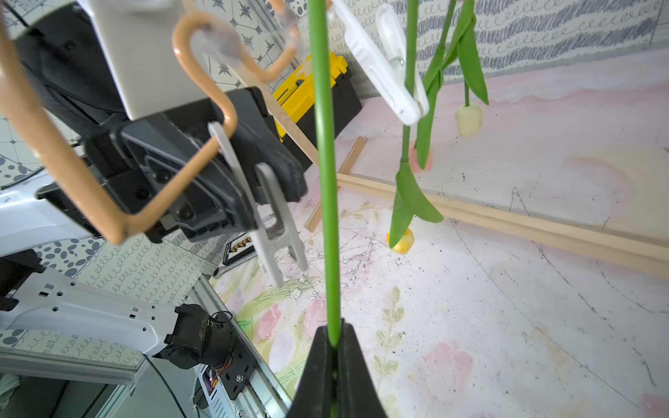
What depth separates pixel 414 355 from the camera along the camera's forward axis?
0.323 meters

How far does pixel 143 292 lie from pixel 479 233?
2.722 ft

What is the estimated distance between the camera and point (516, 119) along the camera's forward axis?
0.425 metres

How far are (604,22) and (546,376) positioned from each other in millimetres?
526

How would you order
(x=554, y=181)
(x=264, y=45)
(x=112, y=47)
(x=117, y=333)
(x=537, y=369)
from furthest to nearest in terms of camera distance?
(x=264, y=45), (x=117, y=333), (x=554, y=181), (x=537, y=369), (x=112, y=47)

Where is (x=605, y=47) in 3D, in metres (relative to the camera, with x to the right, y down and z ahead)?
(0.484, -0.257, 0.412)

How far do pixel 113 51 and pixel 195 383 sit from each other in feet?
2.043

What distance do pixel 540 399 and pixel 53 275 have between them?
0.613m

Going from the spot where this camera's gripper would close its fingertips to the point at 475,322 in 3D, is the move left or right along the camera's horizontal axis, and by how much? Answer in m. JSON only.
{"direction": "right", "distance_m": 0.187}

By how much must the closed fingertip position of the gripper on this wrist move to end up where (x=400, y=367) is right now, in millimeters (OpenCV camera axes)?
(96, 161, 229)

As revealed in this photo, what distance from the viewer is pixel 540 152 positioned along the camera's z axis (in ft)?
1.217

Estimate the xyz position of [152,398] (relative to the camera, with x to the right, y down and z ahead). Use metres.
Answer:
(-0.433, 0.438, 0.565)

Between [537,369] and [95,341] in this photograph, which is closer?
[537,369]

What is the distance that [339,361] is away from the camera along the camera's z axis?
7.6 cm

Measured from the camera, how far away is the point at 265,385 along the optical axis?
1.385 feet

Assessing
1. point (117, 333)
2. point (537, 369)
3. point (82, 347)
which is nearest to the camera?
point (537, 369)

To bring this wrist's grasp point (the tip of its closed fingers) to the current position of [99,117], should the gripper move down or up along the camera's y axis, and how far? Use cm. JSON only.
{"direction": "up", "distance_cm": 11.0}

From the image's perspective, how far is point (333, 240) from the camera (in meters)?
0.071

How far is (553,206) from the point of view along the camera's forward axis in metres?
0.324

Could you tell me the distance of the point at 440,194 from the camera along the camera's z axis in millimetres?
431

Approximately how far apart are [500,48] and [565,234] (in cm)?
41.7

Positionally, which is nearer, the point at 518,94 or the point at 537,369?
the point at 537,369

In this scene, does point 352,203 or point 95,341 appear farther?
point 95,341

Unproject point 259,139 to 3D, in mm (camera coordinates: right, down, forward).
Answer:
(-35, -29, 113)

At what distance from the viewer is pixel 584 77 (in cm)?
39.5

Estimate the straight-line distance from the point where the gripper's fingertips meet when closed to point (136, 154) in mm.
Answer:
122

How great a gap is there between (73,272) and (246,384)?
0.491 m
